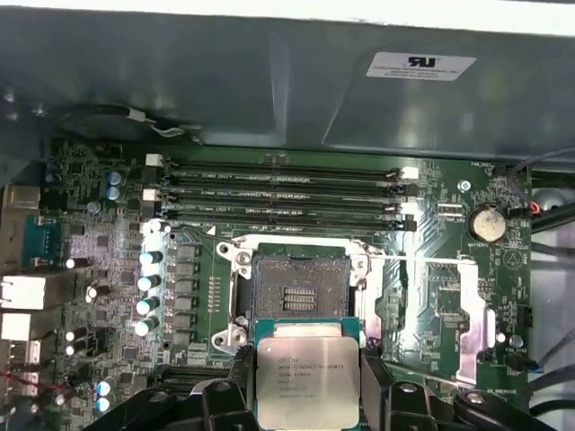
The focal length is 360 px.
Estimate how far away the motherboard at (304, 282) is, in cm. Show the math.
True size ≈ 28.2 cm
Opposite edges: (75, 285), (529, 280)
Apparent size = √((529 - 75)² + (285 - 280)²) = 454 px
Depth = focal length × true size / apparent size = 360 × 28.2 / 454 = 22.4 cm
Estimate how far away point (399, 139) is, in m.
0.20
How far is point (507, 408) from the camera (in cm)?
9.9
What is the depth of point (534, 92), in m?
0.12
